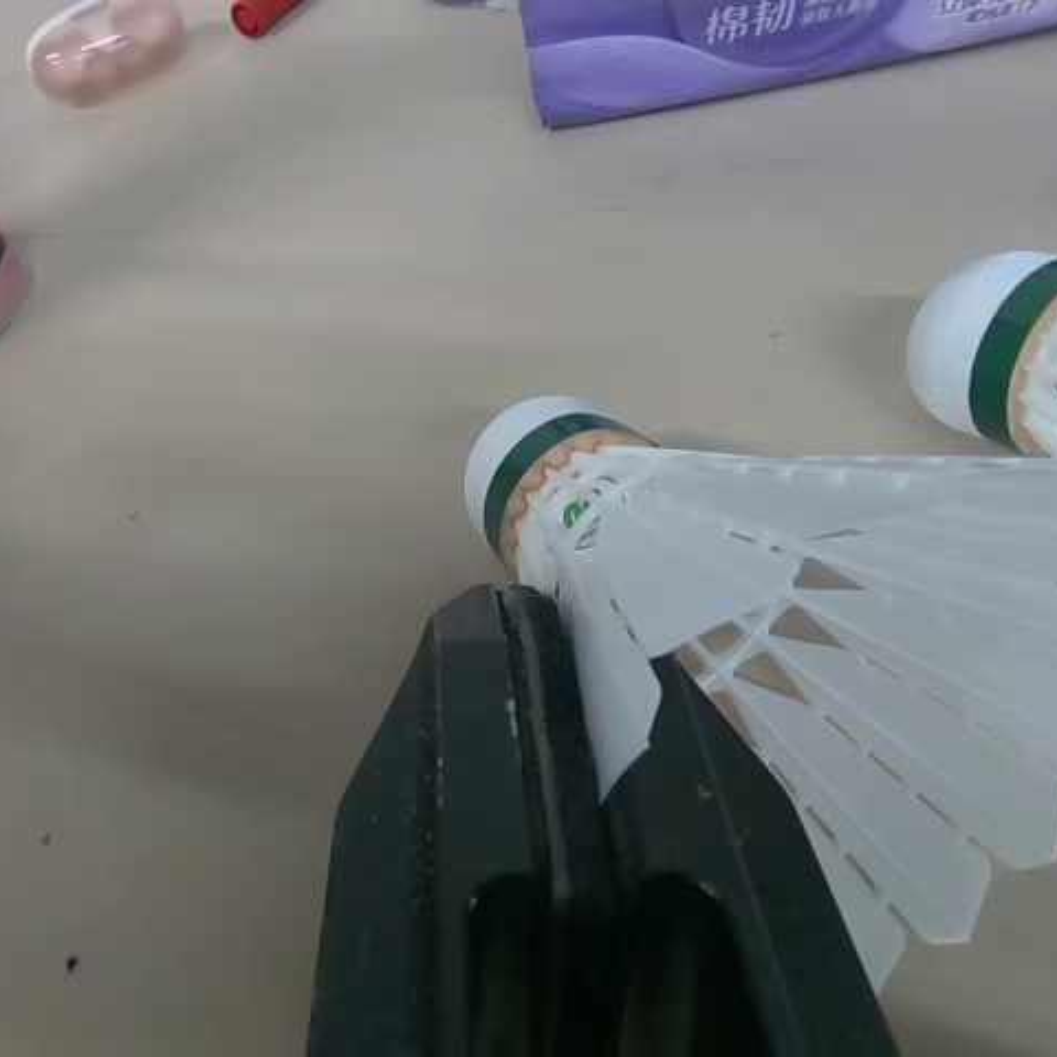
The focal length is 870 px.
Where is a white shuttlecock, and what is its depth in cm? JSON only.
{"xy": [923, 633], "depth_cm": 9.9}
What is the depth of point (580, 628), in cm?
8.4
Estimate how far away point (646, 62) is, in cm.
20.6
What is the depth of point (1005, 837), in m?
0.090
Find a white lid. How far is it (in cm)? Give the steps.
Pixel: (952, 320)
Edge pixels: (931, 410), (1002, 254)
Span in pixels = √((1002 − 931)² + (410 − 254)²) = 171 px
Real span ≈ 2.5 cm
Distance = focal length × real span / span in pixels = 870 × 2.5 / 171 = 12.7 cm
